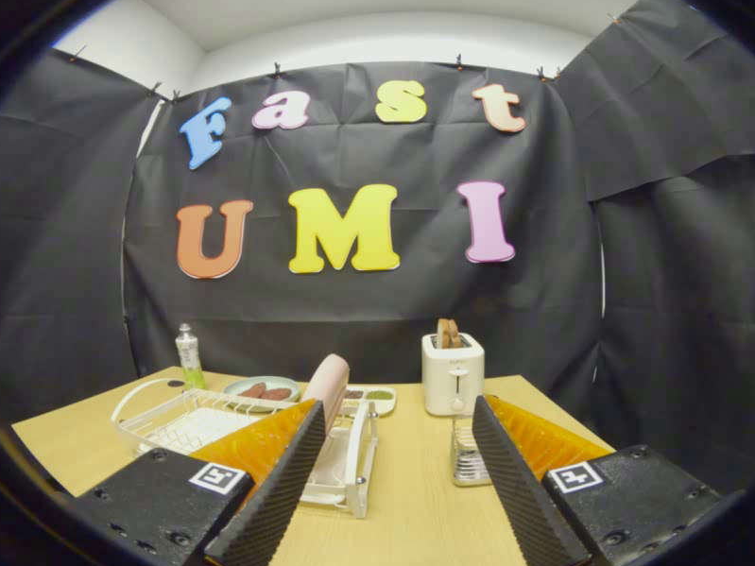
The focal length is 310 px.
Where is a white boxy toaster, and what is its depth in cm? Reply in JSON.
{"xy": [454, 366], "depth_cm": 56.1}
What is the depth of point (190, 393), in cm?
45.9
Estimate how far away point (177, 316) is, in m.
0.844
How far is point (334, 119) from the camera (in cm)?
89.3
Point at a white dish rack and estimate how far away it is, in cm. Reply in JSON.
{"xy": [186, 422], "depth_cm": 40.7}
